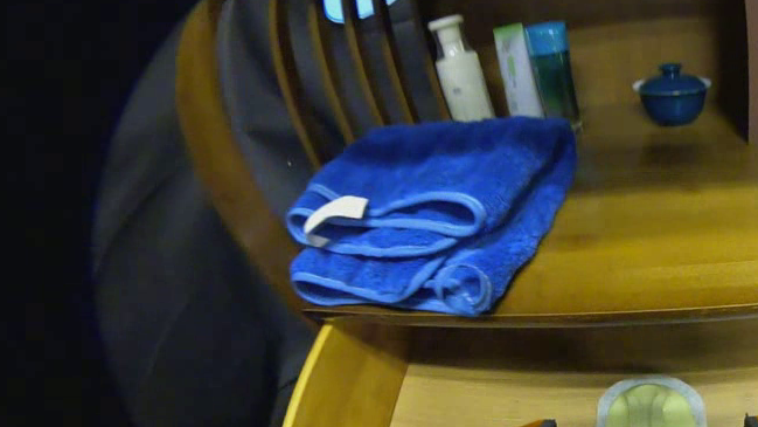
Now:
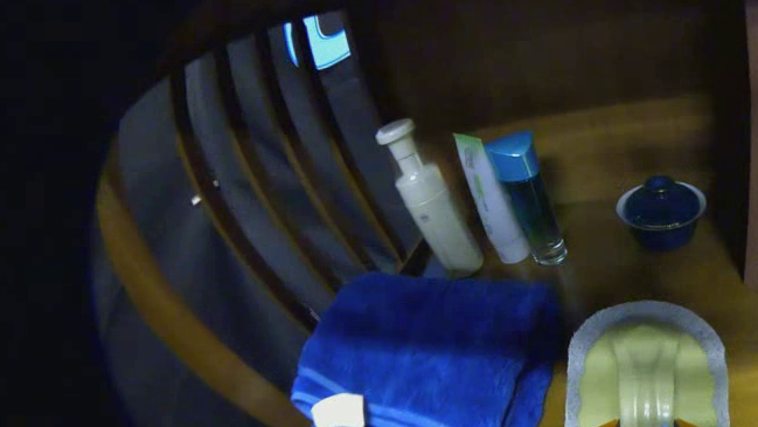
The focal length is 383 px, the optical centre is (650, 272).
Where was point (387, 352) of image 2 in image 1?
[404, 166]
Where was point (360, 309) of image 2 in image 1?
[385, 144]
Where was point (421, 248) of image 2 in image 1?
hidden
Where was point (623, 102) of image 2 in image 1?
[639, 19]
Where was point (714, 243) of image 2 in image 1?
[720, 122]
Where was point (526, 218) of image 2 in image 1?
[549, 86]
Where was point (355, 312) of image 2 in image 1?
[380, 146]
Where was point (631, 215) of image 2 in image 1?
[644, 89]
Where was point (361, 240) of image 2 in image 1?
[390, 117]
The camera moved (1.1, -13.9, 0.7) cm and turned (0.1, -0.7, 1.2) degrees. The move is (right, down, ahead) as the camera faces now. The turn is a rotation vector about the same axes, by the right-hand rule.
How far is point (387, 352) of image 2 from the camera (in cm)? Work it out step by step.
In image 1: (404, 166)
Lens distortion: too large to triangulate
Depth ≈ 20.5 cm
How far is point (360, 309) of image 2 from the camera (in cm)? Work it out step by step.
In image 1: (385, 144)
Lens distortion: too large to triangulate
Depth ≈ 22.0 cm
